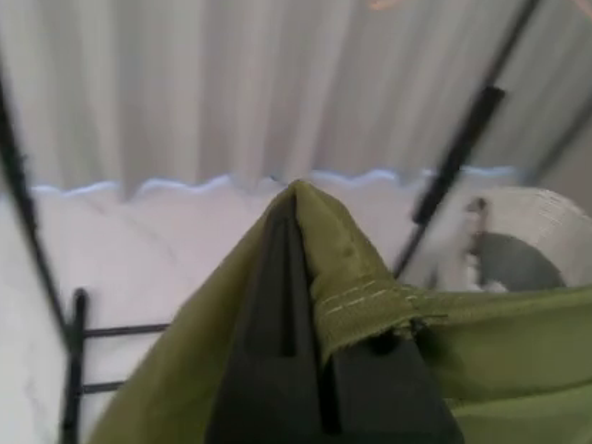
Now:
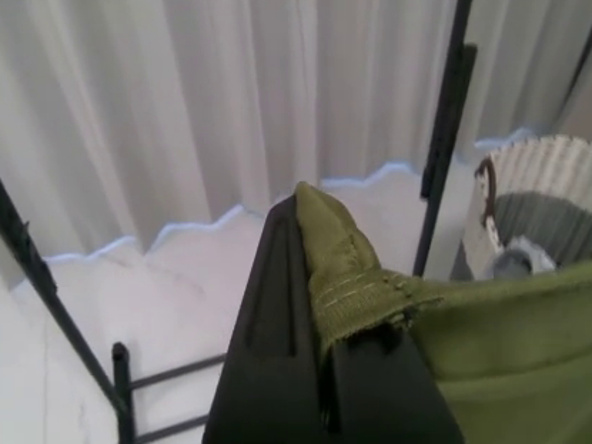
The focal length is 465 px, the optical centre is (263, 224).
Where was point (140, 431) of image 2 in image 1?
[88, 380]
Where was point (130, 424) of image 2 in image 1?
[78, 371]
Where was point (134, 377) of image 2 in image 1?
[92, 326]
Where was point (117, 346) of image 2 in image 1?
[79, 291]
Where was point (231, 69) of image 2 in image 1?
[255, 43]
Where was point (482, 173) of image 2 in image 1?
[472, 210]
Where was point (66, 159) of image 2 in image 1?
[66, 91]
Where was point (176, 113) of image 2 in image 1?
[188, 73]
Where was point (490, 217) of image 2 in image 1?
[472, 254]
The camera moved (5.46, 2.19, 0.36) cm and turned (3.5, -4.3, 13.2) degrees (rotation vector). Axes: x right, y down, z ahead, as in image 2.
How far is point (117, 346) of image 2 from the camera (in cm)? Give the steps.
In image 1: (79, 291)
Lens distortion: small
Corrected for the turn = (79, 291) rotated by (-3.5, 4.3, -13.2) degrees = (139, 354)
Shift in x = 139 − 117 = 22 px
Pixels from centre = 139 − 263 = -124 px
Depth = (focal length × move right − pixels from centre × move ahead) / shift = (465 × 5.46 − (-124) × 0.36) / 22 = (2538.9 − (-44.64)) / 22 = 2583.54 / 22 = 117.4 cm
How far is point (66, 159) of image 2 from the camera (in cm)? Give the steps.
In image 1: (66, 91)
Lens distortion: small
Corrected for the turn = (66, 91) rotated by (-3.5, 4.3, -13.2) degrees = (87, 167)
Shift in x = 87 − 66 = 21 px
Pixels from centre = 87 − 263 = -176 px
Depth = (focal length × move right − pixels from centre × move ahead) / shift = (465 × 5.46 − (-176) × 0.36) / 21 = (2538.9 − (-63.36)) / 21 = 2602.26 / 21 = 123.9 cm
